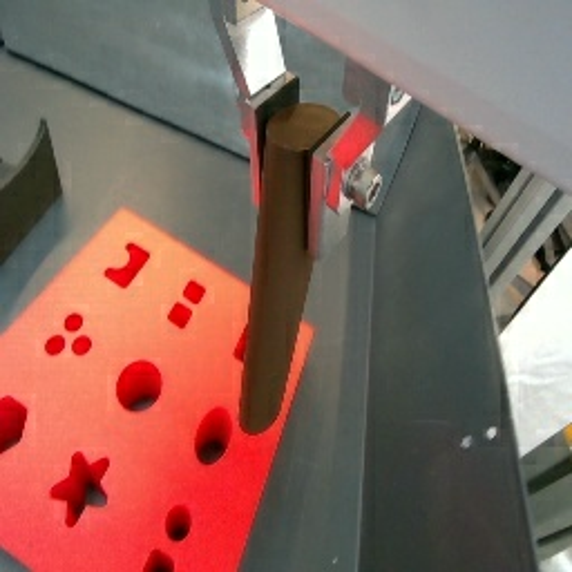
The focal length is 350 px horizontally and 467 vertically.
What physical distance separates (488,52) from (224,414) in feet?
0.890

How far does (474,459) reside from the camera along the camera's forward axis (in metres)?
0.243

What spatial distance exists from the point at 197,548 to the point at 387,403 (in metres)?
0.207

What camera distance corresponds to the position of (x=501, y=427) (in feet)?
0.768

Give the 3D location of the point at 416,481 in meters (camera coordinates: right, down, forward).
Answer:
(0.112, 0.120, 0.282)

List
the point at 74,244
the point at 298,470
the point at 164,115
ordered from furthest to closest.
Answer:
the point at 164,115
the point at 74,244
the point at 298,470

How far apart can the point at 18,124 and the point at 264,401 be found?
19.42 inches

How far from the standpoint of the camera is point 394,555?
273 millimetres

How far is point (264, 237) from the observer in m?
0.146

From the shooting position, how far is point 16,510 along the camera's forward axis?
0.226 m

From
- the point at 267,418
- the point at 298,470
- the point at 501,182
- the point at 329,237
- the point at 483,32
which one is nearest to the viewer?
the point at 483,32

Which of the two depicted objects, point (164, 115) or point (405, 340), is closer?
point (405, 340)

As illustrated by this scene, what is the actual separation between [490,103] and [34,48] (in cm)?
69.2

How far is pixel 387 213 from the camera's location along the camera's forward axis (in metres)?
0.517

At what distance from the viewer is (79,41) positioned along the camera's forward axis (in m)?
0.540

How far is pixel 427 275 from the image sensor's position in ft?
1.225

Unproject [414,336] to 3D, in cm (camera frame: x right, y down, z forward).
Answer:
(13.8, 3.9, 35.6)

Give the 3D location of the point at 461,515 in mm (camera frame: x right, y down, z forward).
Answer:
(124, 118, 236)

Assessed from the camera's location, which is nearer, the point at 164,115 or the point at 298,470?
the point at 298,470

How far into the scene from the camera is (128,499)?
244 mm

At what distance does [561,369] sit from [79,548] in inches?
16.72

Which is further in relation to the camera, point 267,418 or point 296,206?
point 267,418

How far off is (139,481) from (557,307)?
0.399 metres
